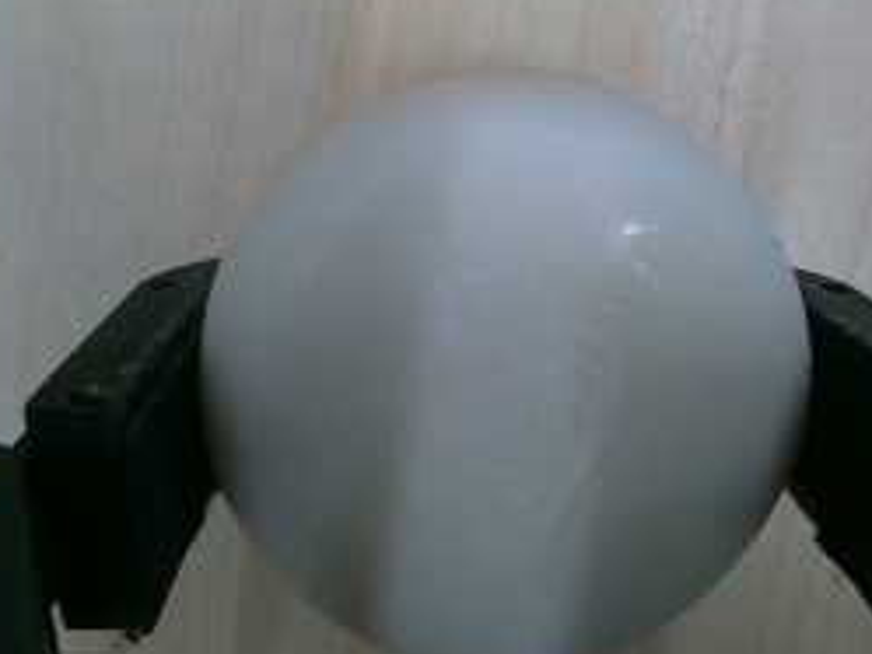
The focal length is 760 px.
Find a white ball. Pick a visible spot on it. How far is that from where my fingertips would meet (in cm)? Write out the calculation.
Where the fingertips would meet: pixel (489, 306), depth ≈ 11.2 cm
White ball: pixel (509, 361), depth ≈ 7.2 cm
Forward = object depth - fingertip depth = 7.2 - 11.2 = -4.0 cm
Right of the fingertips ≈ -0.2 cm
Down from the fingertips ≈ 0.3 cm
Distance = √(forward² + right² + down²) = √((-4.0)² + (-0.2)² + 0.3²) = 4.0 cm
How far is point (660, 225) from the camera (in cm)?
7.1
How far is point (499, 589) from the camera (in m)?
0.08
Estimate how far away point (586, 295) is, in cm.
7.0
